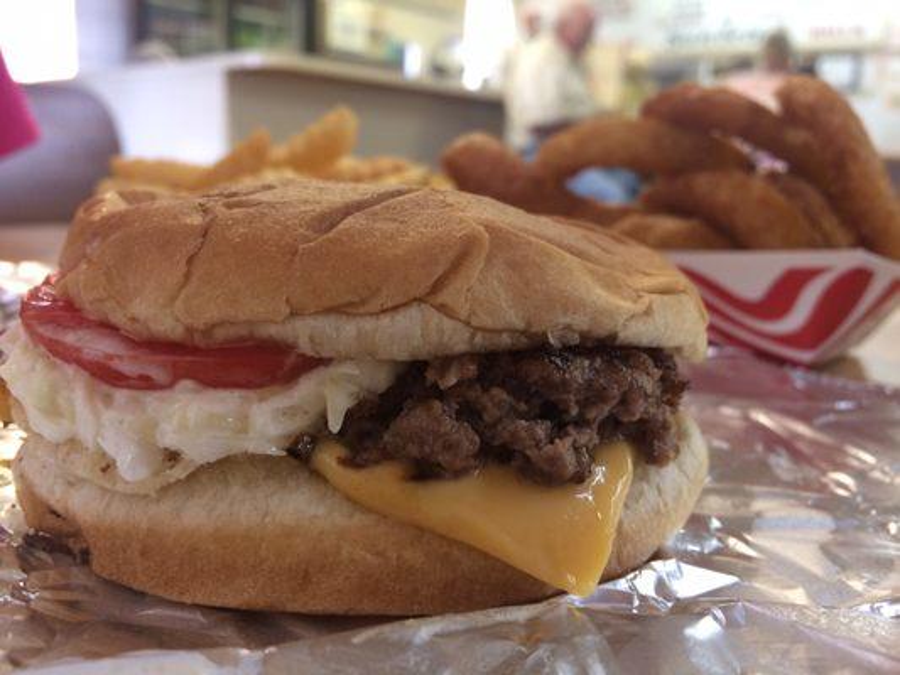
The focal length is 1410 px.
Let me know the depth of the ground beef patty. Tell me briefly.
Roughly 9.2 in from the viewpoint.
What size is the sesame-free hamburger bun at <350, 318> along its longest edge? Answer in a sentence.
It's 4.5 in long.
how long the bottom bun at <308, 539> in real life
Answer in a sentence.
It measures roughly 4.1 in.
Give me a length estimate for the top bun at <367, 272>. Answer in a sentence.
It comes to about 4.1 in.
